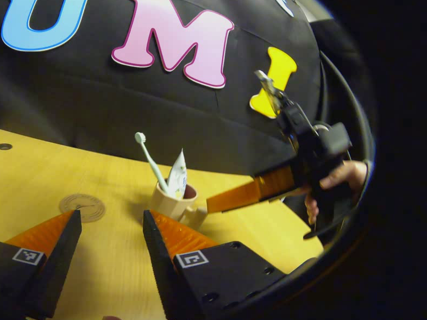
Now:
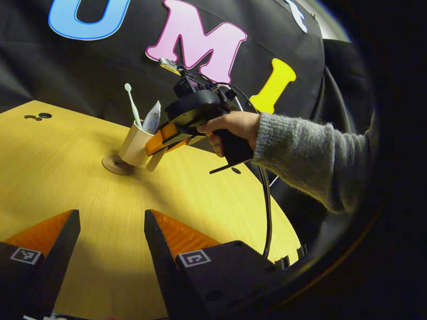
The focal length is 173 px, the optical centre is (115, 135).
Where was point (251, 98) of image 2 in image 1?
[252, 99]
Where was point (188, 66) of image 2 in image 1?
[168, 67]
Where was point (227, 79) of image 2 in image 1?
[221, 79]
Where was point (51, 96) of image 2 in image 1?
[16, 125]
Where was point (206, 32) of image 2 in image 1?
[185, 23]
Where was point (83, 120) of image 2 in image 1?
[50, 150]
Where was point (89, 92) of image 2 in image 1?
[53, 115]
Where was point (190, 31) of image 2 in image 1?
[165, 23]
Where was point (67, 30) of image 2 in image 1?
[20, 42]
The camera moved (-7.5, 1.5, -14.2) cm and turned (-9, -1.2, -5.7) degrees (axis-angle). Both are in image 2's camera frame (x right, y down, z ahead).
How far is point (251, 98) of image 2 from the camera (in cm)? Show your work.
In image 1: (252, 99)
Lens distortion: too large to triangulate
Depth by eye ≈ 55.8 cm
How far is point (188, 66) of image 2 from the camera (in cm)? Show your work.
In image 1: (168, 67)
Lens distortion: too large to triangulate
Depth by eye ≈ 54.1 cm
